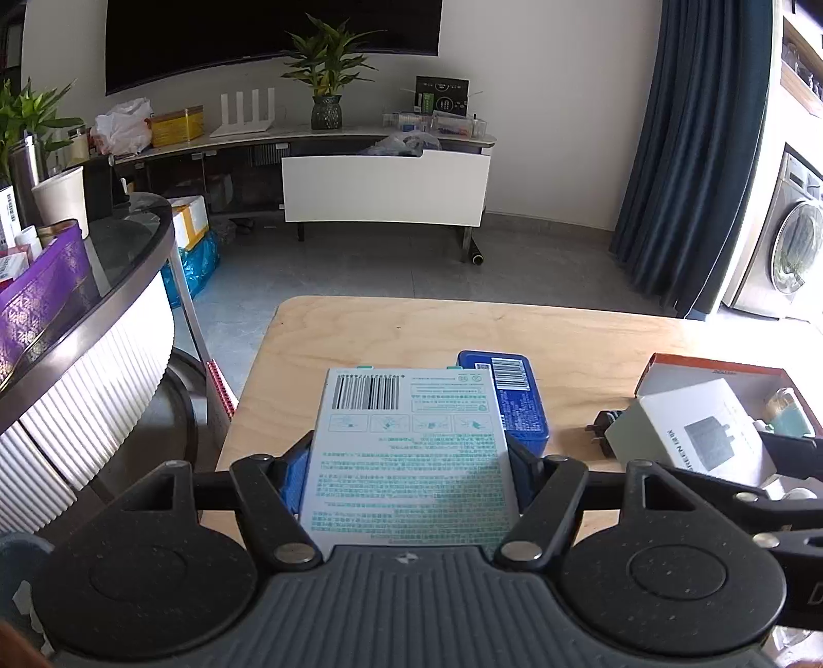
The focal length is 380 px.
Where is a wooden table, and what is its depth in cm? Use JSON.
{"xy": [360, 329], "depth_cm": 36.0}
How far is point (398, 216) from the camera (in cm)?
107.9
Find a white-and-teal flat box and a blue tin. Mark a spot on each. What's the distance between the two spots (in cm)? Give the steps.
White-and-teal flat box: pixel (412, 442), depth ≈ 12.0 cm
Blue tin: pixel (515, 401), depth ≈ 25.3 cm
Offset across the image ≈ 7.0 cm
Depth offset = 25.3 - 12.0 = 13.3 cm
Distance = √(offset across the image² + depth offset²) = √(7.0² + 13.3²) = 15.0 cm
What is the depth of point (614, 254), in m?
1.470
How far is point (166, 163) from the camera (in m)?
0.999
